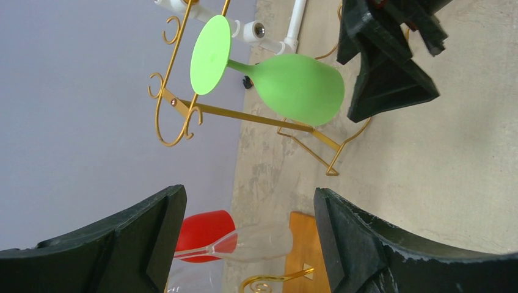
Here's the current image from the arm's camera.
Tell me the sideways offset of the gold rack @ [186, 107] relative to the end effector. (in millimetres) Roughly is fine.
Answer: left by 77 mm
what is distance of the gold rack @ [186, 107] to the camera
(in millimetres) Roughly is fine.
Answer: around 289 mm
